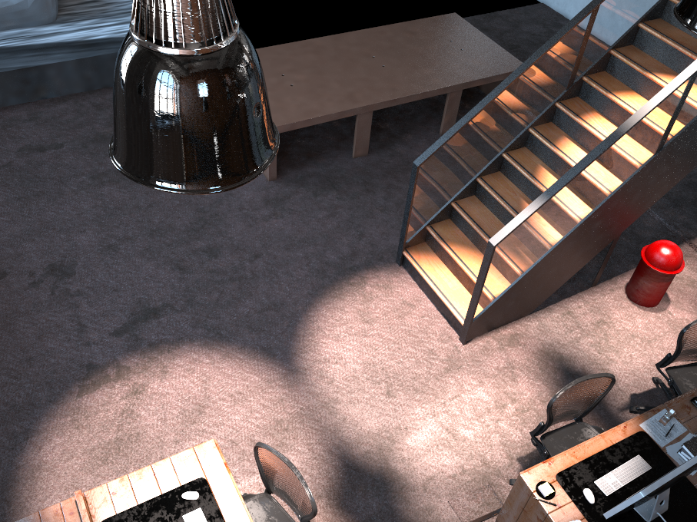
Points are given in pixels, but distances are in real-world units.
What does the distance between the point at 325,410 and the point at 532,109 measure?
133 inches

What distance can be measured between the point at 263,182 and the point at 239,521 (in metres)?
4.35

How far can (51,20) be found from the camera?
9.07 metres

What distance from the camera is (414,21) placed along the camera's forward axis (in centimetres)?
939

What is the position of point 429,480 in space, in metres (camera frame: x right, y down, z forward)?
(0.64, 1.72, 5.35)

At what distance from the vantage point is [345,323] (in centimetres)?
641

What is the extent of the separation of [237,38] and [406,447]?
177 inches

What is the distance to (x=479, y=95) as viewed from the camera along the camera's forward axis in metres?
9.52

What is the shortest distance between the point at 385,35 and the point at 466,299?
168 inches

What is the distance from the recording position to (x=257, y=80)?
168 centimetres

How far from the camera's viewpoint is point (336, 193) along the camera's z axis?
7.75 metres

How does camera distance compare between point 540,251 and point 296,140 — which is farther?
point 296,140

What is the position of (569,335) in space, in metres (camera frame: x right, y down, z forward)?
(2.12, 0.72, 6.51)

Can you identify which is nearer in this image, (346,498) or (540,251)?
(346,498)

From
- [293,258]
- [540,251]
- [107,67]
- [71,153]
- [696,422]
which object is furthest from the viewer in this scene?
[107,67]

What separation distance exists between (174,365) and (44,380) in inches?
41.8

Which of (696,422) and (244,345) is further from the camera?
(244,345)

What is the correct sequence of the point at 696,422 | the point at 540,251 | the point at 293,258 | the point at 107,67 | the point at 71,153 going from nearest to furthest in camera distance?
the point at 696,422 < the point at 540,251 < the point at 293,258 < the point at 71,153 < the point at 107,67

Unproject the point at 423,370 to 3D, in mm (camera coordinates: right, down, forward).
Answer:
(673, 978, 6100)

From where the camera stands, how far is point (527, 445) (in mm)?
5636

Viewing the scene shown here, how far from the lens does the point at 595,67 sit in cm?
646

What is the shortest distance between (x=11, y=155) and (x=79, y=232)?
1.64m

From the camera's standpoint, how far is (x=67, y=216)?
716 centimetres
